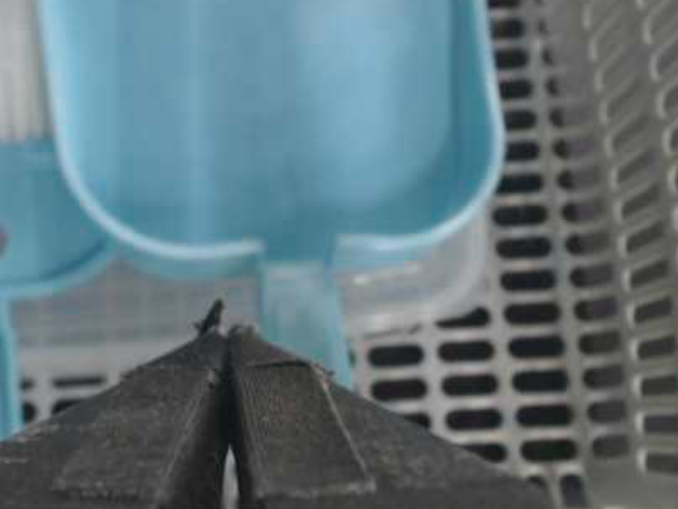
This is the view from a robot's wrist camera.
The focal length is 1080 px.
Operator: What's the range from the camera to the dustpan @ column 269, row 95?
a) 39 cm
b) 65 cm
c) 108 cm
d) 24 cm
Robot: a)
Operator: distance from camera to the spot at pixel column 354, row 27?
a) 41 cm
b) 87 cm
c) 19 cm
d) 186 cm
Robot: a)
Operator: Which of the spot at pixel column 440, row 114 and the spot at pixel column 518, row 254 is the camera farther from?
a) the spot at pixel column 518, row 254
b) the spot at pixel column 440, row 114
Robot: a)
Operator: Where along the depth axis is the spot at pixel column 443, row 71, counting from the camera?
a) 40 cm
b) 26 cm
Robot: a)
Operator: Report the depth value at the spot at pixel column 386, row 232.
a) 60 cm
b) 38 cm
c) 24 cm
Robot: b)
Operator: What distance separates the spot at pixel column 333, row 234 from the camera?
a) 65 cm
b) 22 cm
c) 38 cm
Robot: c)
